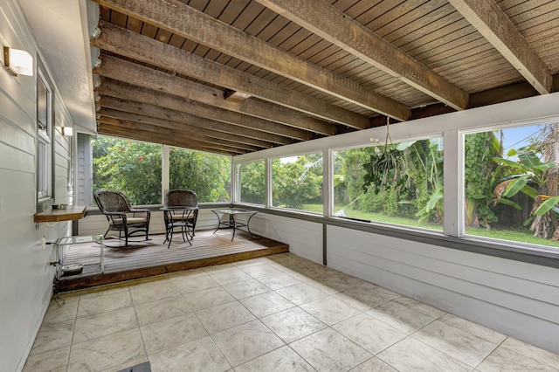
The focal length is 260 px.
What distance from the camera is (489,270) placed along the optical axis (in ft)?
8.53

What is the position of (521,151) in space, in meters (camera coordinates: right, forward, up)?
(2.36, 2.50, 0.34)

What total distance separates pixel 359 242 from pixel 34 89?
406 centimetres

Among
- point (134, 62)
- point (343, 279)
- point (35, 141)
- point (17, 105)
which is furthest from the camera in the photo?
point (343, 279)

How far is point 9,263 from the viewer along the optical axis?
5.16 feet

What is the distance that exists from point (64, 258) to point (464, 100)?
615cm

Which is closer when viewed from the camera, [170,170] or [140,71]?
[140,71]

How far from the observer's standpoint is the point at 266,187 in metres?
6.18

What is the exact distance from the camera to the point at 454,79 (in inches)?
99.0

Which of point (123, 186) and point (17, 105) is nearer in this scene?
point (17, 105)

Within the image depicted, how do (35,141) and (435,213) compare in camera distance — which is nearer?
(35,141)

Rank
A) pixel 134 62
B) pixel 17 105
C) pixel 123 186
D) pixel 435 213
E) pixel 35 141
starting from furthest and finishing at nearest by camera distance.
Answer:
1. pixel 123 186
2. pixel 435 213
3. pixel 134 62
4. pixel 35 141
5. pixel 17 105

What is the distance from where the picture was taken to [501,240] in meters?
2.59

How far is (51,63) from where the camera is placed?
7.88 feet

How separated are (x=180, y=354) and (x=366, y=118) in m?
3.70

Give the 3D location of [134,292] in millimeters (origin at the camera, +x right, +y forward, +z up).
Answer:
(-1906, 3367, -1400)

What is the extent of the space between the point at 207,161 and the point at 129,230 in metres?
2.62

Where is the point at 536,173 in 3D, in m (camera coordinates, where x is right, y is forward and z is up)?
(2.42, 2.40, 0.12)

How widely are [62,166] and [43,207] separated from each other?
167 cm

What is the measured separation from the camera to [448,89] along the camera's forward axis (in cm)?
255

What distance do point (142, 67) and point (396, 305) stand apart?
393 centimetres

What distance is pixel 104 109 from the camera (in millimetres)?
4152

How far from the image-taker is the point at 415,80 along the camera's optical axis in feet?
7.27
